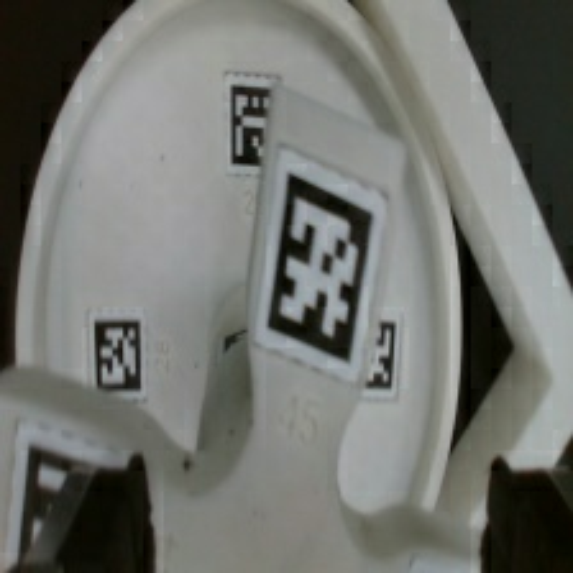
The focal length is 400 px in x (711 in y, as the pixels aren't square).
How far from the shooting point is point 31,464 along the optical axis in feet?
0.281

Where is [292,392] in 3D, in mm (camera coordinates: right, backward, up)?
(1, -91, -14)

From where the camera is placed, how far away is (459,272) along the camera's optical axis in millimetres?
212

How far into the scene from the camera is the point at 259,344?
0.292ft

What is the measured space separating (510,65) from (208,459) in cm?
18.8

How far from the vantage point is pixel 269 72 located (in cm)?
18.5

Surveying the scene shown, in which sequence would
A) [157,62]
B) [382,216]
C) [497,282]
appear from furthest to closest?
1. [497,282]
2. [157,62]
3. [382,216]

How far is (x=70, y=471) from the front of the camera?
79 mm

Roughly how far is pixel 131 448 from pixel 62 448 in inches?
0.55

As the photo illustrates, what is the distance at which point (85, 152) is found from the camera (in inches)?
6.95

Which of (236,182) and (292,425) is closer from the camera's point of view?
(292,425)

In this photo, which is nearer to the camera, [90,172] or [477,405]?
[90,172]

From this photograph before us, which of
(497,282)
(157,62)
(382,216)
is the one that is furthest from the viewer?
(497,282)

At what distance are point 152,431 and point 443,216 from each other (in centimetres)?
14.9

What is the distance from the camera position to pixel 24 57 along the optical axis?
17.6 cm

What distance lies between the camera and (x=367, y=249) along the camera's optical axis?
9.0 cm

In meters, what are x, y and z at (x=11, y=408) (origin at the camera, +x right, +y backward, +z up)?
(-0.058, -0.084, -0.015)

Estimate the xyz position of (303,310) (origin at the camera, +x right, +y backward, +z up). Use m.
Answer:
(0.003, -0.090, -0.004)

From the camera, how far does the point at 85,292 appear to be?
18.5 centimetres

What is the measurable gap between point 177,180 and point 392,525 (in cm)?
12.7

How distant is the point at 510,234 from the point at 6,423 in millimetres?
190

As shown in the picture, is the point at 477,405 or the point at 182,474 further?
the point at 477,405

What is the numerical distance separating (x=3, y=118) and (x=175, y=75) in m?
0.076
